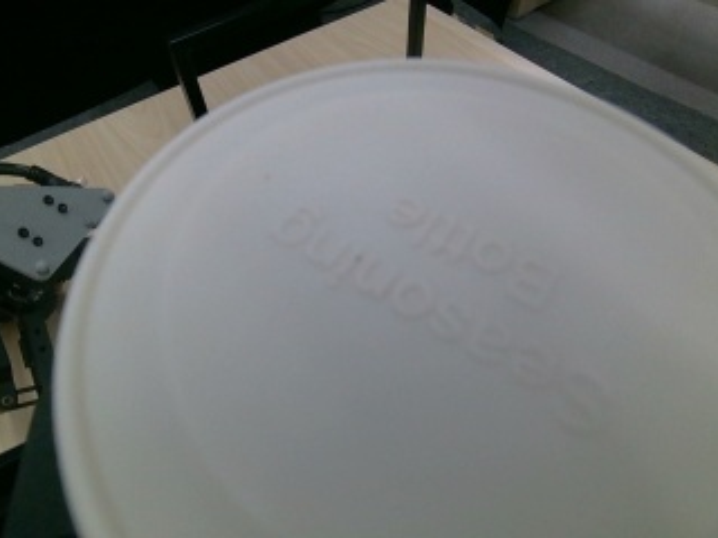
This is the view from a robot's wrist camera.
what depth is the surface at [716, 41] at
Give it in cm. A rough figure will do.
Estimated at 146 centimeters.
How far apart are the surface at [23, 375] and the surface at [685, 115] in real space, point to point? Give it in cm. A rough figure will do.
Straight line: 171 centimeters.
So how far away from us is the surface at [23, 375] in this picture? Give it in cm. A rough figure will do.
About 28 centimeters.
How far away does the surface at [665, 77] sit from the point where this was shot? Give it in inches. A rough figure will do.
About 62 inches.
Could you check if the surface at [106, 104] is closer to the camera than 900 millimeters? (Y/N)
N
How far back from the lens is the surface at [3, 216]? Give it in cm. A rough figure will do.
The depth is 22 centimeters.
